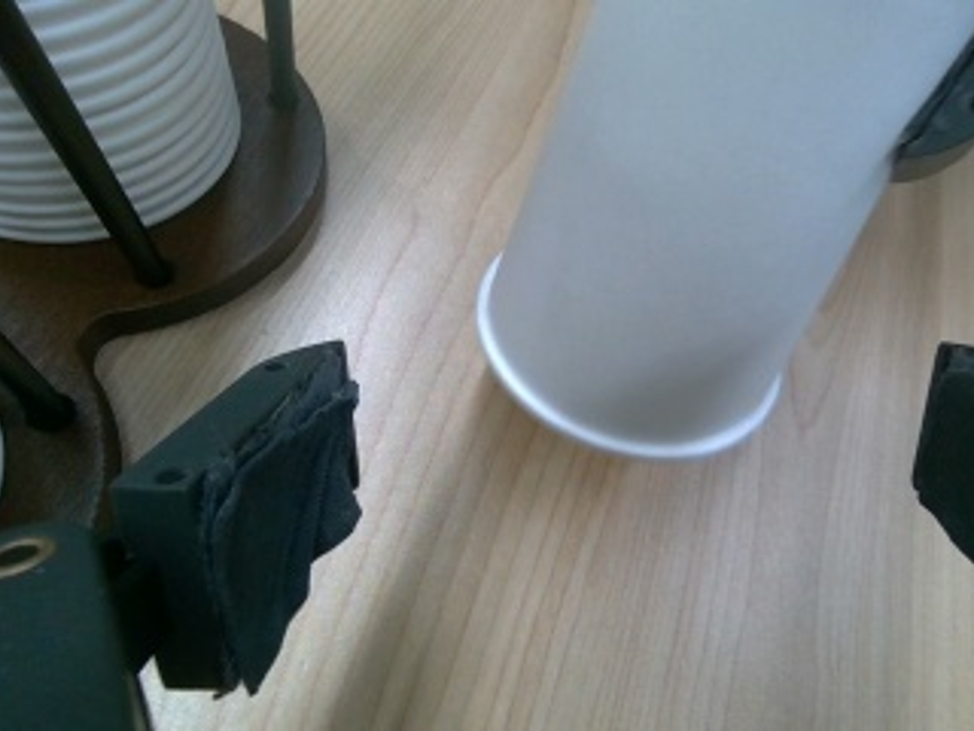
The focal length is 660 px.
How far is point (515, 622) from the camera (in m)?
0.151
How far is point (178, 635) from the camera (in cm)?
6.7
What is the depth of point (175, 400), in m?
0.153
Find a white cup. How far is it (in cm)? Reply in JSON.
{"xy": [741, 102], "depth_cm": 9.5}
